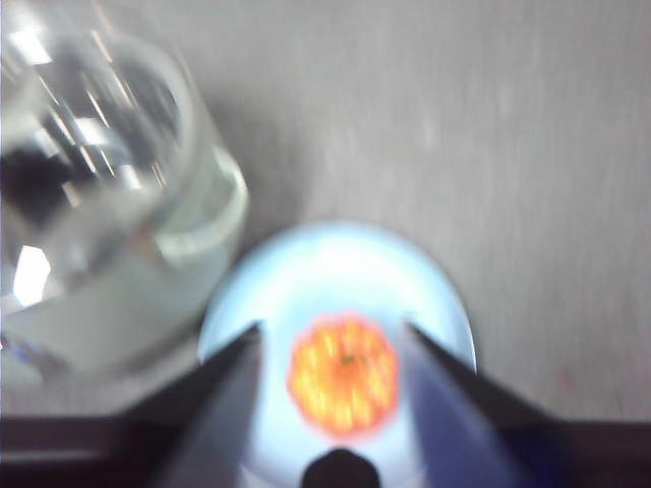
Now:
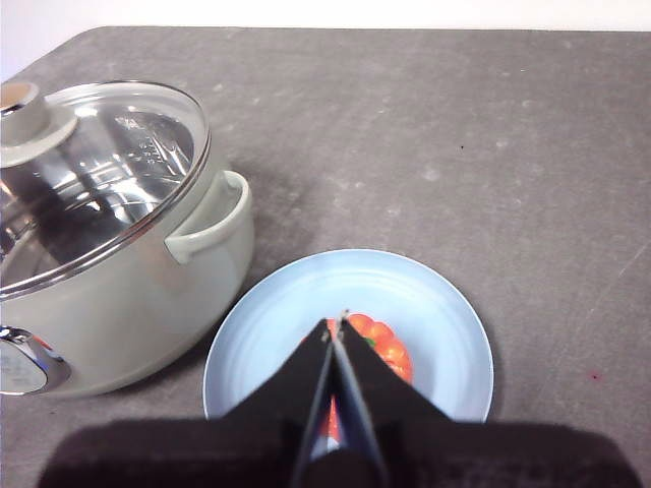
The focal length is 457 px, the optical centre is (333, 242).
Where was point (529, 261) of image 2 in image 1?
[519, 250]
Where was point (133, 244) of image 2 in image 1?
[125, 256]
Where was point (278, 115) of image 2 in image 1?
[263, 36]
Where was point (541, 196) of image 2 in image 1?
[540, 175]
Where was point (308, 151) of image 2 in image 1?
[299, 91]
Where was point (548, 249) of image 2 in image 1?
[540, 238]
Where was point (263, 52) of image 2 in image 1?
out of view
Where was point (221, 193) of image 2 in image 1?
[214, 185]
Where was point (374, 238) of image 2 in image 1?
[368, 209]
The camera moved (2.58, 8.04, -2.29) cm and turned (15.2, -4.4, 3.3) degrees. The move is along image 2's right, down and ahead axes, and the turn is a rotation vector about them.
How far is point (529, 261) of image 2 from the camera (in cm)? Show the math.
Match in image 1: (519, 250)
Lens distortion: small
Without the rotation = (519, 250) rotated by (-15.2, 4.4, -3.3) degrees = (574, 364)
Disparity in y = 364 - 261 = 103 px
Pixels from centre = 364 - 242 = 122 px
Depth = (focal length * move down - pixels from centre * move ahead) / disparity = (457 * 8.04 - 122 * (-2.29)) / 103 = (3674.28 - (-279.38)) / 103 = 3953.66 / 103 = 38.4 cm
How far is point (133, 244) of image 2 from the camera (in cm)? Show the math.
Match in image 1: (125, 256)
Lens distortion: small
Without the rotation = (125, 256) rotated by (-15.2, 4.4, -3.3) degrees = (162, 390)
Disparity in y = 390 - 244 = 146 px
Pixels from centre = 390 - 242 = 148 px
Depth = (focal length * move down - pixels from centre * move ahead) / disparity = (457 * 8.04 - 148 * (-2.29)) / 146 = (3674.28 - (-338.92)) / 146 = 4013.2 / 146 = 27.5 cm
